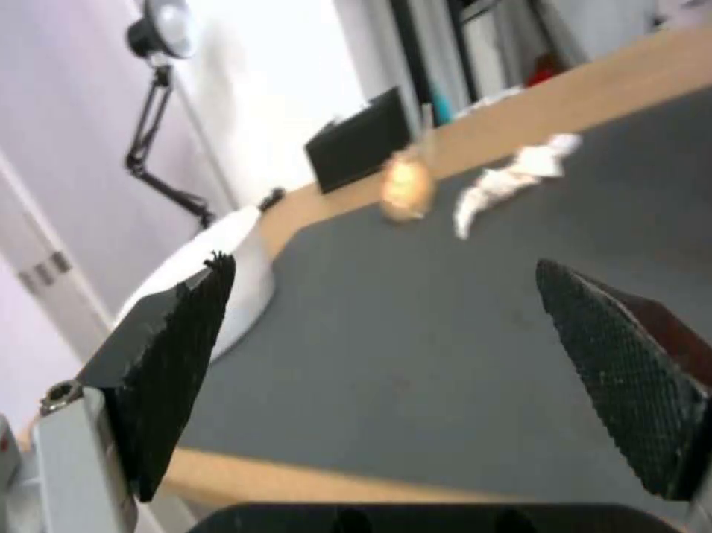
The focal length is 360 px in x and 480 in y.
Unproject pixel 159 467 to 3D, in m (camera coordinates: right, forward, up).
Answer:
(-0.045, 0.082, -0.034)

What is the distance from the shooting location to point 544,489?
20.0cm

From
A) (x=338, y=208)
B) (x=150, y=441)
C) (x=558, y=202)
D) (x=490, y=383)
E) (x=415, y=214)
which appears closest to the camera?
(x=150, y=441)

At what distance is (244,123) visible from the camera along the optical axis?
1.005 metres

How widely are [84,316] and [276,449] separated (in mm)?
877

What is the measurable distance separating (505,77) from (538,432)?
5.904ft

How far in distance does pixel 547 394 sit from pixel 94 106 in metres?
1.269

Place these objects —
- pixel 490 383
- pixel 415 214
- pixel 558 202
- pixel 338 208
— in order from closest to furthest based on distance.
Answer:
pixel 490 383 < pixel 558 202 < pixel 415 214 < pixel 338 208

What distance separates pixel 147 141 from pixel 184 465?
75.6 cm

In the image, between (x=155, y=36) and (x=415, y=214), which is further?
(x=155, y=36)

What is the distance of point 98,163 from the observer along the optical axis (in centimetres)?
104.2

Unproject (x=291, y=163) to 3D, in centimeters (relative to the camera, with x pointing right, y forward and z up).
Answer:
(-17.8, 99.7, 21.2)

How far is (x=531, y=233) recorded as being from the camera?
0.364 metres

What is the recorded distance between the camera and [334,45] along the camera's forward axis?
80.7 centimetres

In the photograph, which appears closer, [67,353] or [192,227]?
[67,353]

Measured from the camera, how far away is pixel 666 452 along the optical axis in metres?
0.072

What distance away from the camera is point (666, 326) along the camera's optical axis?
0.081 meters

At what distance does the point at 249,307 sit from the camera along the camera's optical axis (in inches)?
19.68

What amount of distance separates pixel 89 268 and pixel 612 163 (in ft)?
3.839

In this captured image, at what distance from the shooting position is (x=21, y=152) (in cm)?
88.9

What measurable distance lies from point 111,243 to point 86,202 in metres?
0.103

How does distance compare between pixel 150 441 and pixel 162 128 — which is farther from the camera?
pixel 162 128

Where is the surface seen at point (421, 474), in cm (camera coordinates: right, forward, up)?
(4.4, 24.3, -10.5)
